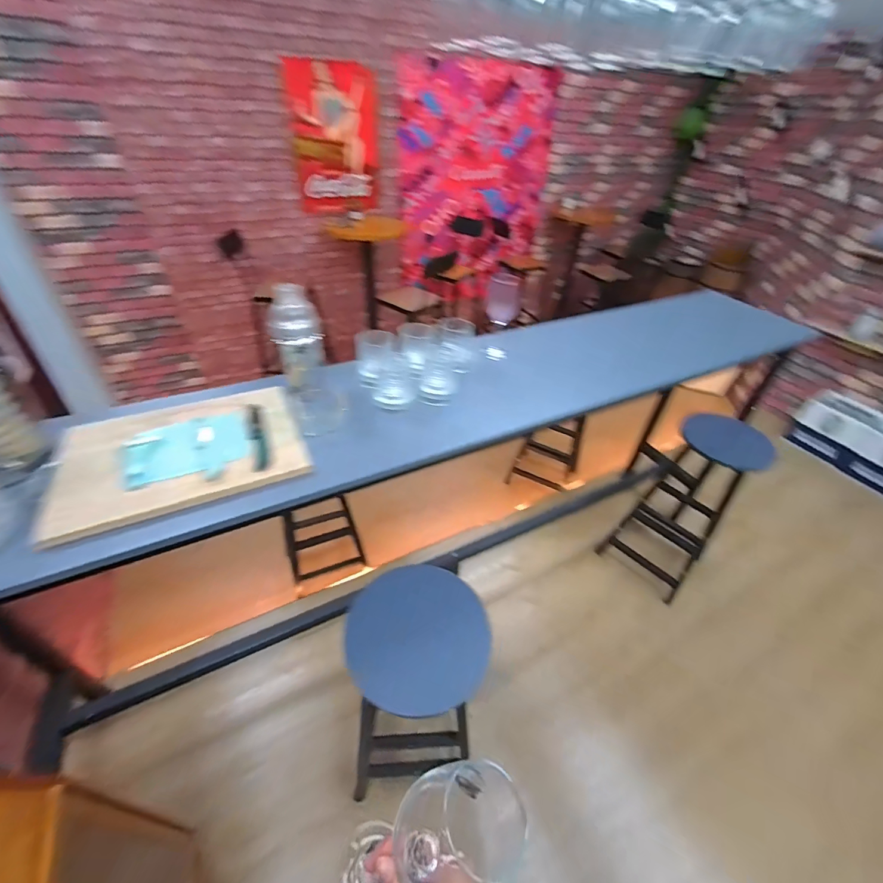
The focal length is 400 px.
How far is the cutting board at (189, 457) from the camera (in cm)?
69.6
